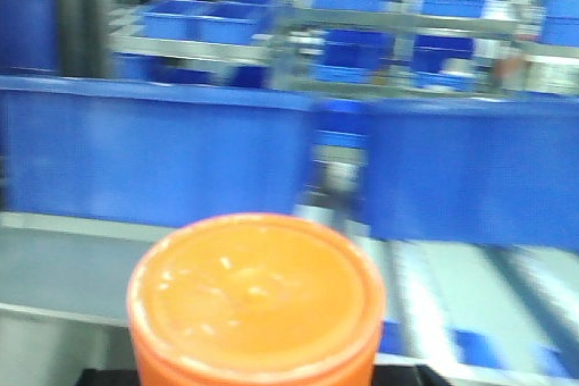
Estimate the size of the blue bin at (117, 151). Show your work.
True size ≈ 33.6 cm
Opposite edges: (1, 144), (310, 163)
Size in the image = sqrt((310 - 1)^2 + (163 - 144)^2) = 310 px
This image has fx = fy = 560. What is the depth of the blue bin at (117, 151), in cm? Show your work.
Depth = focal length * true size / size in the image = 560 * 33.6 / 310 = 60.7 cm
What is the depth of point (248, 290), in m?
0.09
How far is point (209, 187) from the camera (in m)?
0.58
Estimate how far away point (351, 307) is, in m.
0.09
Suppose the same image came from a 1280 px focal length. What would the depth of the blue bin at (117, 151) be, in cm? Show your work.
Depth = focal length * true size / size in the image = 1280 * 33.6 / 310 = 138.7 cm
